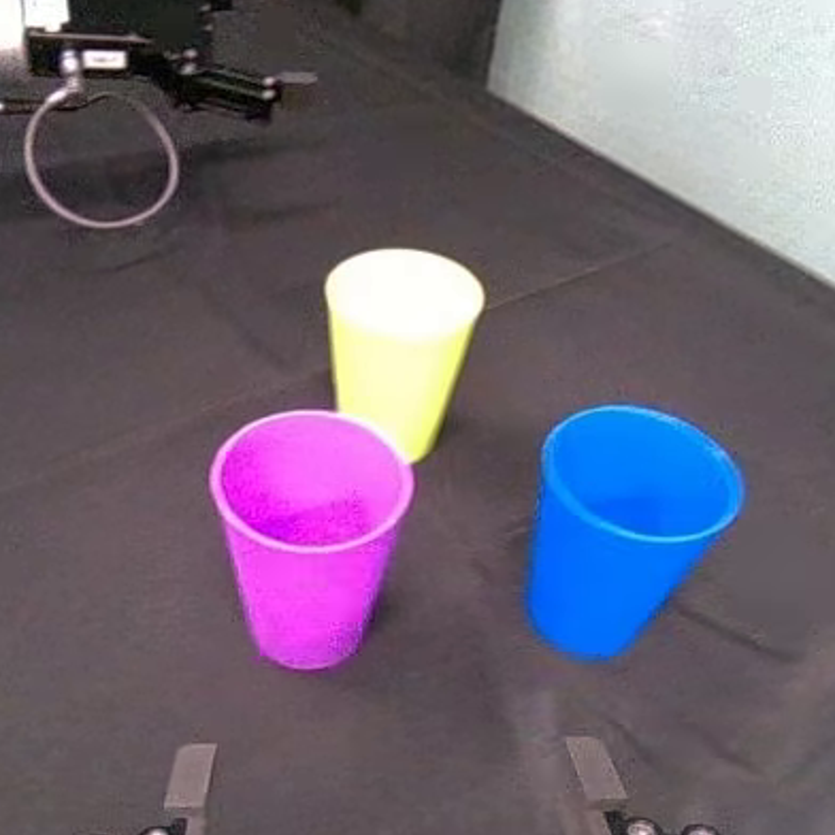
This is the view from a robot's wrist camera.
- Would a 10 cm slot accommodate the blue cup at 642,490 widthwise? Return JSON.
- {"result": true}
- For the purple cup at 312,490, is its width over 4.3 cm? Return JSON.
- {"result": true}
- Which is further off, the purple cup at 312,490 or the yellow-green cup at 405,305? Return JSON.
- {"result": "yellow-green cup"}
- longest dimension the blue cup at 642,490
(in centimeters) Return JSON.
- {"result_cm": 9.1}
